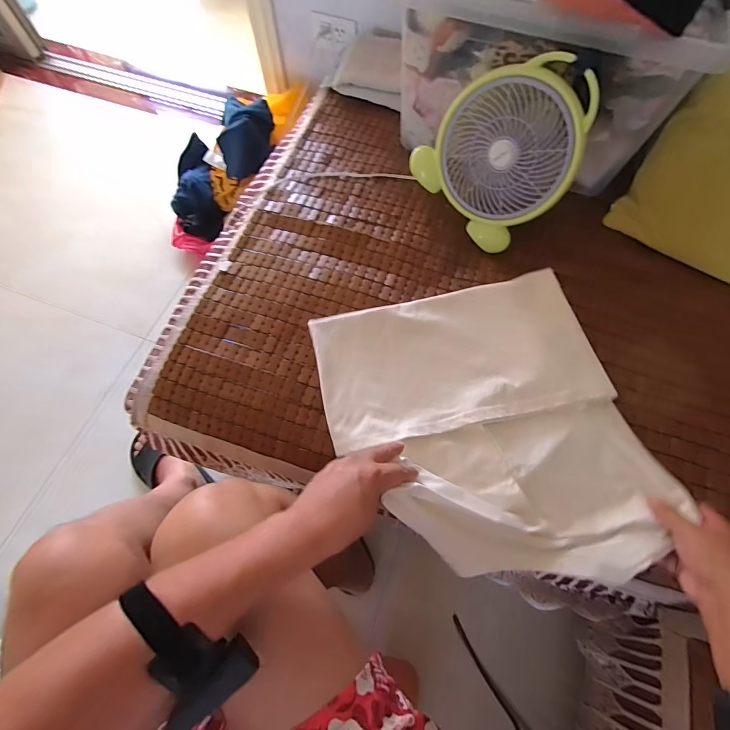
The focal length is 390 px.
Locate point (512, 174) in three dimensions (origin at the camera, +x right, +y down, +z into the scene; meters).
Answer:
(0.226, -0.293, 0.580)

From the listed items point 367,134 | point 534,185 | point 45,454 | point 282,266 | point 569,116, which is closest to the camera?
point 569,116

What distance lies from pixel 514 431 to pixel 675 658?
13.79 inches

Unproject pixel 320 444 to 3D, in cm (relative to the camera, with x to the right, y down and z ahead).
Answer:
(-6.4, 11.4, 56.7)

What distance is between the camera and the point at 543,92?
1.666 ft

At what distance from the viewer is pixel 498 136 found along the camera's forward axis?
0.554 metres

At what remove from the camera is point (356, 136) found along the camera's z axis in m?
0.783

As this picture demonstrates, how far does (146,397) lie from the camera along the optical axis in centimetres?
61.5

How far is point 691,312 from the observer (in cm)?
75.9

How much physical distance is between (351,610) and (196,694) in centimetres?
56.8

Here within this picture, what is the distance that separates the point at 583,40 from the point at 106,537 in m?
0.860

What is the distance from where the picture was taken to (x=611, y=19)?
483 millimetres

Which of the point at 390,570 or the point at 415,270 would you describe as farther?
the point at 390,570

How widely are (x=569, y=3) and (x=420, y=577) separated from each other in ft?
3.319

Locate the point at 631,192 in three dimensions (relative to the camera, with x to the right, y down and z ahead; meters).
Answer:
(0.512, -0.333, 0.718)

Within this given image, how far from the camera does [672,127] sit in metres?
0.652

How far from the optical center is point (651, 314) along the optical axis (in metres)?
0.793

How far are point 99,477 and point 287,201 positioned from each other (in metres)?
0.868

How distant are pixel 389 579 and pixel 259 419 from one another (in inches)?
20.05

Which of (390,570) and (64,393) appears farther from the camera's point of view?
(64,393)

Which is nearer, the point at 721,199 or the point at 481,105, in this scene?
the point at 481,105

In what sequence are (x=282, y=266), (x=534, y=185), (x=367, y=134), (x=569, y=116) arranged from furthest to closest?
1. (x=367, y=134)
2. (x=282, y=266)
3. (x=534, y=185)
4. (x=569, y=116)

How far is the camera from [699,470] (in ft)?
1.734
